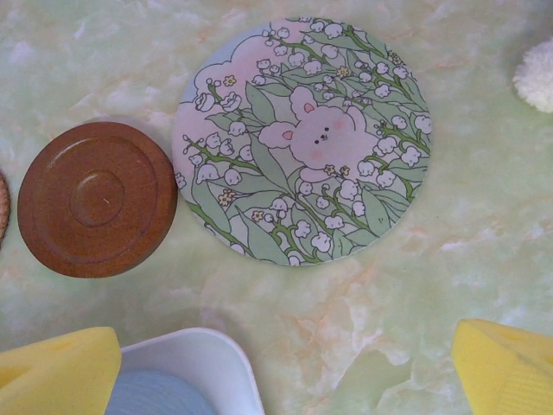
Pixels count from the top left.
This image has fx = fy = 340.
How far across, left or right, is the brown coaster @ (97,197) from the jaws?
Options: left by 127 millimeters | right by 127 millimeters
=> left by 127 millimeters
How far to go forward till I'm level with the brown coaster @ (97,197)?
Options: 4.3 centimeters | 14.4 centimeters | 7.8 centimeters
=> 14.4 centimeters
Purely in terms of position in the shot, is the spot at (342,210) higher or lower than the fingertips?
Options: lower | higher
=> higher
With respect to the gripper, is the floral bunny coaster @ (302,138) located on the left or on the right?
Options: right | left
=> right
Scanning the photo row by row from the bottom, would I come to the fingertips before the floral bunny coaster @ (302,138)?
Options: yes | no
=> yes
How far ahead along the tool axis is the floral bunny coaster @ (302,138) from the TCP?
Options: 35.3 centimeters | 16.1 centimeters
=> 16.1 centimeters
